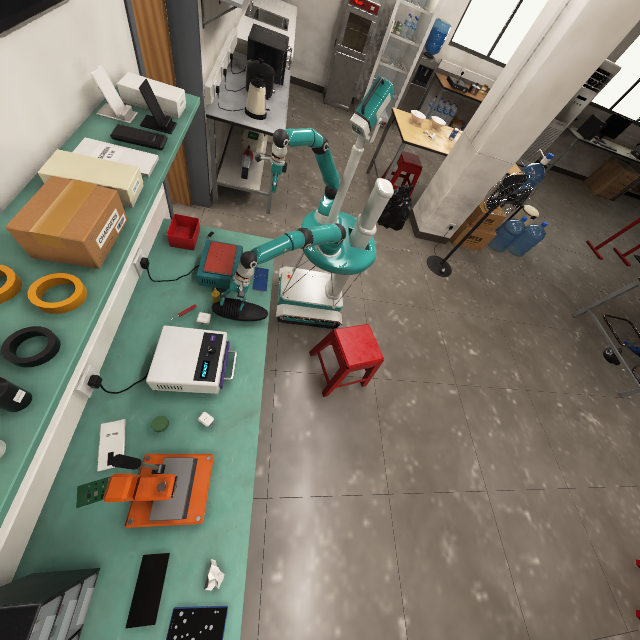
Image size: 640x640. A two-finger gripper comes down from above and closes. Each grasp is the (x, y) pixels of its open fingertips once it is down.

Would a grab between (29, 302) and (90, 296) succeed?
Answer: Yes

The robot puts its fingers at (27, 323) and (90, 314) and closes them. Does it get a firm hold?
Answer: No

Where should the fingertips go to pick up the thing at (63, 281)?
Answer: [[31, 307], [86, 284]]

